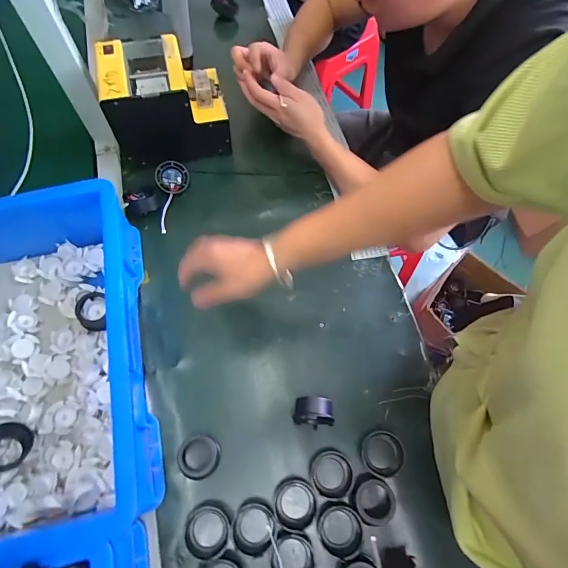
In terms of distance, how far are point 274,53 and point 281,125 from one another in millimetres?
120

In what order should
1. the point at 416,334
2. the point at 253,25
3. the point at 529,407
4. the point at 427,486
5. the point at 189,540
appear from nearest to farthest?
1. the point at 529,407
2. the point at 189,540
3. the point at 427,486
4. the point at 416,334
5. the point at 253,25

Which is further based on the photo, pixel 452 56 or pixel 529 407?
pixel 452 56

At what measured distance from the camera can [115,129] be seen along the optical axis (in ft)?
1.83

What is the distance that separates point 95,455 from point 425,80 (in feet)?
2.36

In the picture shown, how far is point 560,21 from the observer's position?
44.2 centimetres

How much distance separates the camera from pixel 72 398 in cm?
48.8

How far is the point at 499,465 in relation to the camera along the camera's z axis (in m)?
0.24

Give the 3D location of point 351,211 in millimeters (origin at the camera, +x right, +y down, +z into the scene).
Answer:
(63, -68, 343)

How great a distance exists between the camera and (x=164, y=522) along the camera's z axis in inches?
17.78

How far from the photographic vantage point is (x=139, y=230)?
23.52 inches

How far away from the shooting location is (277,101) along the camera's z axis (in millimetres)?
579

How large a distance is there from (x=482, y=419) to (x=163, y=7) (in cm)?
66.4

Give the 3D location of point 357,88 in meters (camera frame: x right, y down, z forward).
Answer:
(0.298, -0.793, 1.482)

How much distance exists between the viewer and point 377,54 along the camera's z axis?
4.036ft

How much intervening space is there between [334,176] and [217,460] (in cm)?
45.7

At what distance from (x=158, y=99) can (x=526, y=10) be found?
19.41 inches

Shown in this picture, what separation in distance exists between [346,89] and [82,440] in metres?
1.57

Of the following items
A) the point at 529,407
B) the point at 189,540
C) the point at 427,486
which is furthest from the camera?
the point at 427,486

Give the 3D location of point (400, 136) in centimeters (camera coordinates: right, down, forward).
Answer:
(23.3, -29.6, 73.3)

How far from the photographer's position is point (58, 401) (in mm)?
486

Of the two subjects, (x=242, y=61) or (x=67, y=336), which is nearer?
(x=67, y=336)
